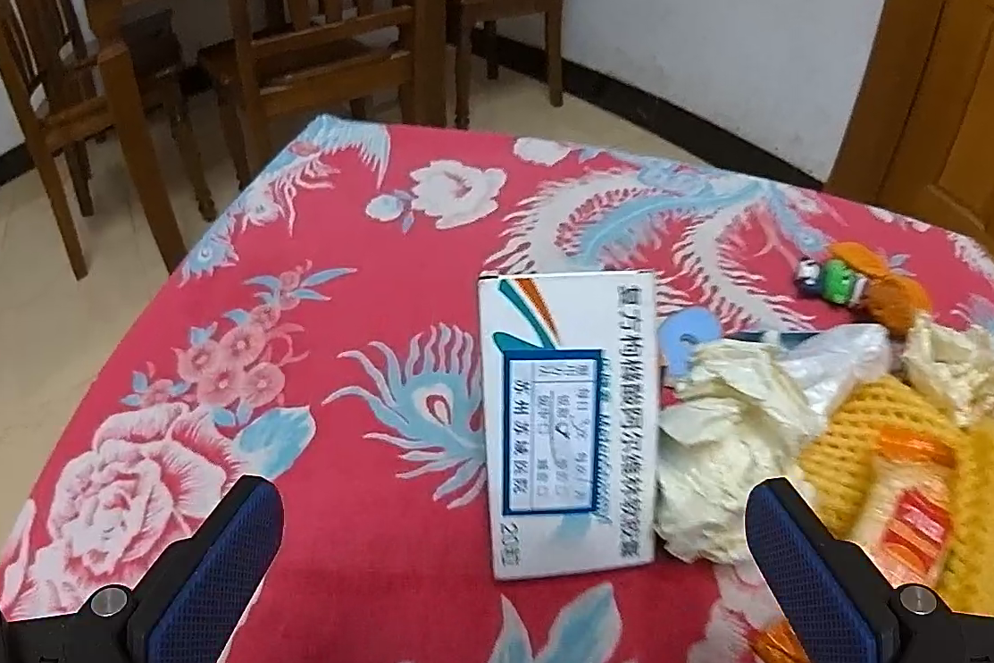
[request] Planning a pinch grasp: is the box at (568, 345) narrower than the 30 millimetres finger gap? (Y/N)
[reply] N
